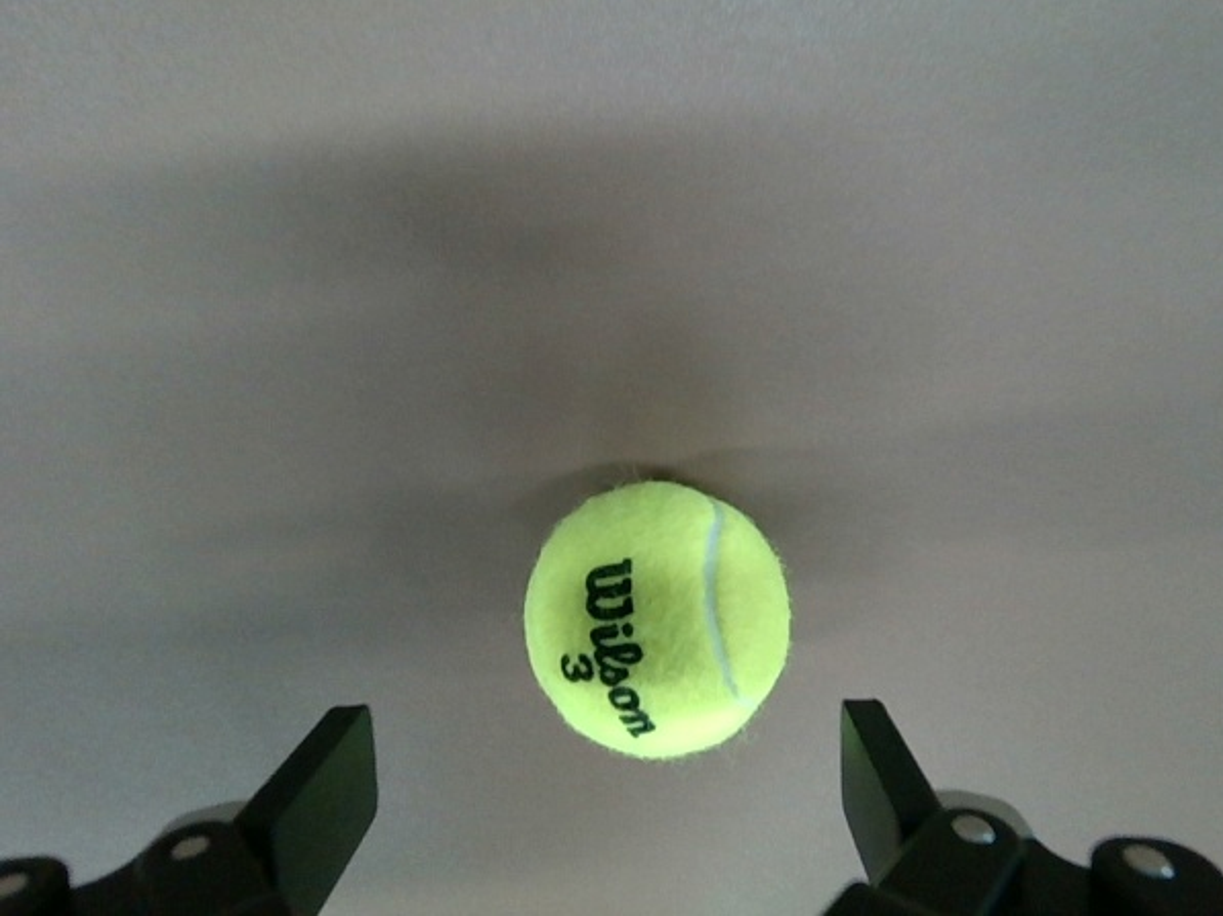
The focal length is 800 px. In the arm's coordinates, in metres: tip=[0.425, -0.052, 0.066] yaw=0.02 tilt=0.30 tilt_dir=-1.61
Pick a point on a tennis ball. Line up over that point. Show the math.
Tennis ball: pixel (658, 613)
Where the gripper would land: (611, 683)
Gap right in the picture ≈ 0.011 m
Gap up in the picture ≈ 0.015 m
Picture right, in the arm's axes = (cos(yaw), sin(yaw)) = (cos(0.02), sin(0.02)) = (1.000, 0.020)
Picture up, in the arm's axes = (-sin(yaw), cos(yaw)) = (-0.020, 1.000)
Move = gap right × picture right + gap up × picture up = 0.011 × (1.000, 0.020) + 0.015 × (-0.020, 1.000) = (0.011, 0.015) m
New position = tip + move = (0.425, -0.052) + (0.011, 0.015) = (0.436, -0.037) m
Length of the move = √(0.011² + 0.015²) = 0.019 m
Lined up to begin with (within 0.02 m)? 0.019 < 0.02, so yes
